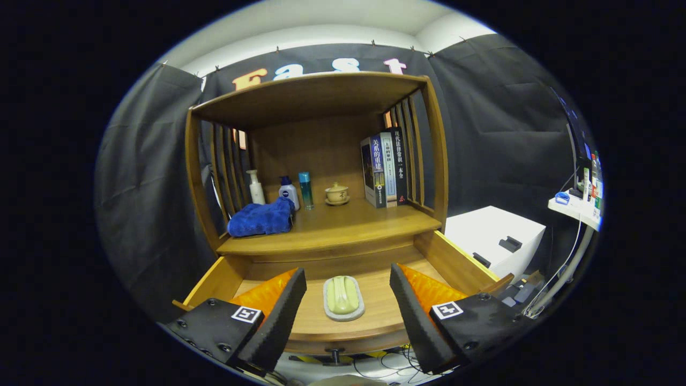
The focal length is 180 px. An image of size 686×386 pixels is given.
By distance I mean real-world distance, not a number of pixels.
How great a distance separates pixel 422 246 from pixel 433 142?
0.30 meters

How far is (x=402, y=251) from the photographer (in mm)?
461

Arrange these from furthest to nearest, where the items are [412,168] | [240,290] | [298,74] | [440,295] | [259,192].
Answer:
[298,74] → [259,192] → [412,168] → [240,290] → [440,295]

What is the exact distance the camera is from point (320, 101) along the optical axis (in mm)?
420

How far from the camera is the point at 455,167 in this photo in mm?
1120

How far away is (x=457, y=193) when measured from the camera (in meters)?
1.17

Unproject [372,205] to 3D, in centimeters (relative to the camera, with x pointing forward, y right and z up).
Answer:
(58.7, 8.1, -1.8)

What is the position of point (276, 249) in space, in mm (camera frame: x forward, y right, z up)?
(332, -148, -118)

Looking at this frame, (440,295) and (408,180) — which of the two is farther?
(408,180)

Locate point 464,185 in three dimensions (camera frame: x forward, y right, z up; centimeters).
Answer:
(110.2, 86.8, 12.9)

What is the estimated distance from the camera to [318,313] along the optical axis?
26.4 centimetres

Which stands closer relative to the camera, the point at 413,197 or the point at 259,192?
the point at 413,197

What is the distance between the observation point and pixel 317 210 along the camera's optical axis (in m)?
0.59

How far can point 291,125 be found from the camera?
0.60 m

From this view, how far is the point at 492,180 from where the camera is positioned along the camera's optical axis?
878 mm

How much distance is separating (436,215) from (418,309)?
1.184 ft

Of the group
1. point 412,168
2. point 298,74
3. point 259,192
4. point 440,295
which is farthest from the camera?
point 298,74

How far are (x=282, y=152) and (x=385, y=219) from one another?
0.47 m

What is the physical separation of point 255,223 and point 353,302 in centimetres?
30.2

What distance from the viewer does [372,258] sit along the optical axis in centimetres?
44.7

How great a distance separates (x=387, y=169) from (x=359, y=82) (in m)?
0.29

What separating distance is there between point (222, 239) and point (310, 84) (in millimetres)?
477

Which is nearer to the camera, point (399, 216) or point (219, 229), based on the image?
point (399, 216)
